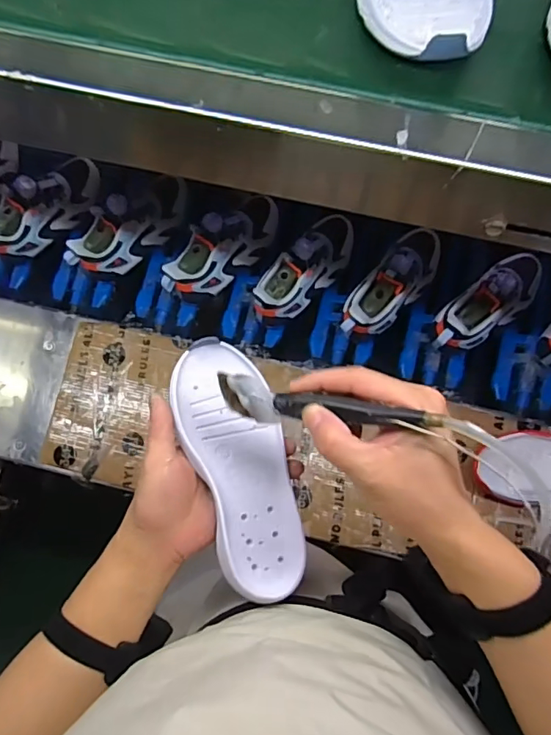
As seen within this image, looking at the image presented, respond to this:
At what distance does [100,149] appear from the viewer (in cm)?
82.0

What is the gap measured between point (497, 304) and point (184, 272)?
1.362 feet

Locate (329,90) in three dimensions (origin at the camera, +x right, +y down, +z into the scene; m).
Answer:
(0.036, -0.193, 0.411)

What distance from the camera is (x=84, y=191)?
796mm

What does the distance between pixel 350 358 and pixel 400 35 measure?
429mm

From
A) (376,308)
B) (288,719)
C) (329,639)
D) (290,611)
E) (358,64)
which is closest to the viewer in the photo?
(288,719)

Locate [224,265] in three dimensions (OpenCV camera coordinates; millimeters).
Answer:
(-76, -135, 747)

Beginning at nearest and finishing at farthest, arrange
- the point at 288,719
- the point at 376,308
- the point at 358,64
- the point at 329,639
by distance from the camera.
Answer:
1. the point at 288,719
2. the point at 329,639
3. the point at 358,64
4. the point at 376,308

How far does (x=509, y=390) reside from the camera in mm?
747

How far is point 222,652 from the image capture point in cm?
31.0

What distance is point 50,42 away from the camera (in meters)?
0.407

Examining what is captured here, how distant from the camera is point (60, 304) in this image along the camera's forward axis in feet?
2.555

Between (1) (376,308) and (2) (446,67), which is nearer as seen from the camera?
(2) (446,67)

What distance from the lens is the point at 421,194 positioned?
2.560ft

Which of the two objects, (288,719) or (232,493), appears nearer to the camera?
(288,719)

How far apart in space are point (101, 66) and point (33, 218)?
1.318 ft

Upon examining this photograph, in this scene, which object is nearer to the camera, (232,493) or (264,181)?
(232,493)

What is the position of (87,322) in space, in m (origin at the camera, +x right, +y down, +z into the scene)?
(-0.273, -0.058, 0.731)

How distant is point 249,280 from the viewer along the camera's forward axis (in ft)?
2.598

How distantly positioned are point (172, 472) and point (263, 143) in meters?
0.558

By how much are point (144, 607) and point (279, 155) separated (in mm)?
641

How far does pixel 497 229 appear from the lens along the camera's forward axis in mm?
437

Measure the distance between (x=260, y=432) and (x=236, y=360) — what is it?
0.064 meters
